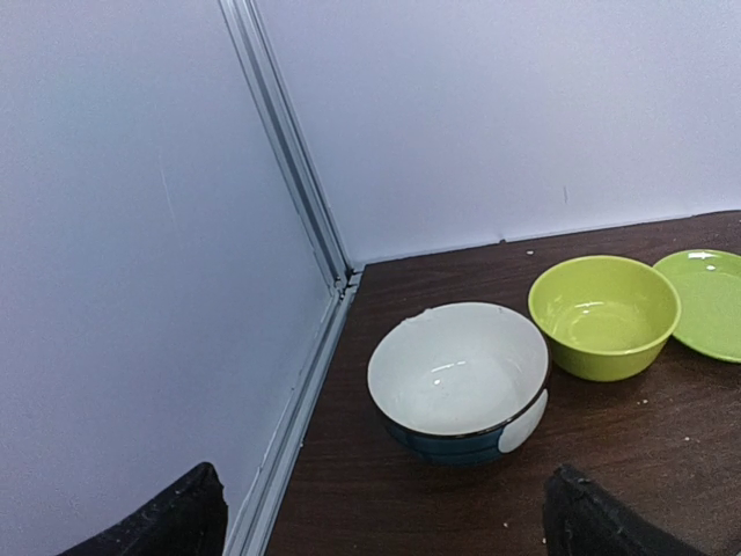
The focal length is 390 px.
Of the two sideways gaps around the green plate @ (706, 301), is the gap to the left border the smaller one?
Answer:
No.
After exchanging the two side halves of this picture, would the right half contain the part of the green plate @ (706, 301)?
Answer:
No.
